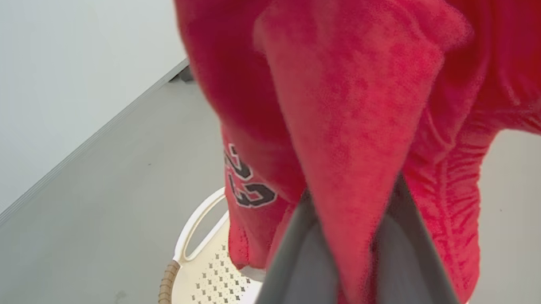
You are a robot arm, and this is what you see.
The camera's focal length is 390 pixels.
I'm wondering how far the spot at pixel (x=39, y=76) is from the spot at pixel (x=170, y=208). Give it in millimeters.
298 millimeters
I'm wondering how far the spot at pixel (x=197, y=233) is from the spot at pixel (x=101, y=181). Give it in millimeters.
410 millimeters
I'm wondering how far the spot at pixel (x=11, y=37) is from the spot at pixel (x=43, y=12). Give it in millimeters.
60 millimeters
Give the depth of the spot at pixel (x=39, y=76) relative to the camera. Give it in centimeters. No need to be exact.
68 centimeters
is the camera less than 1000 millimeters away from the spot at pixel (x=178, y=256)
yep
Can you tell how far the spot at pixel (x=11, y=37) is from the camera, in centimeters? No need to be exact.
63 centimeters
